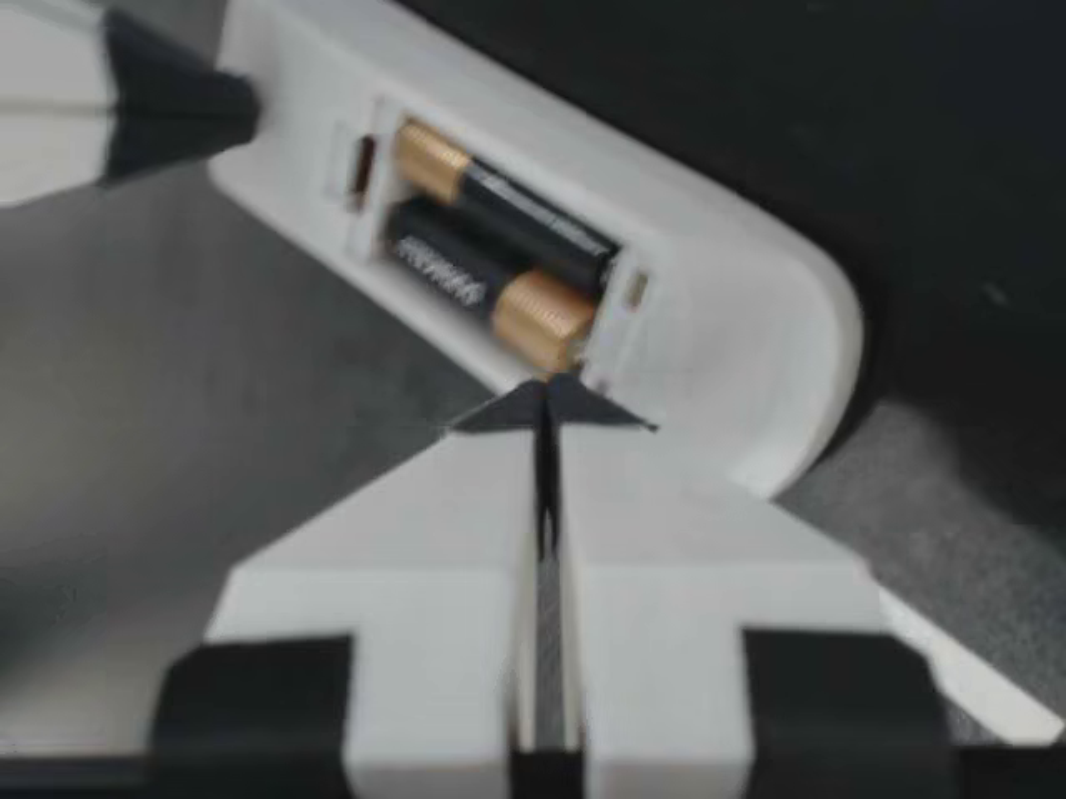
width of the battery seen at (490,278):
1.3 centimeters.
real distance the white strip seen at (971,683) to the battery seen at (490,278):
10.0 centimeters.
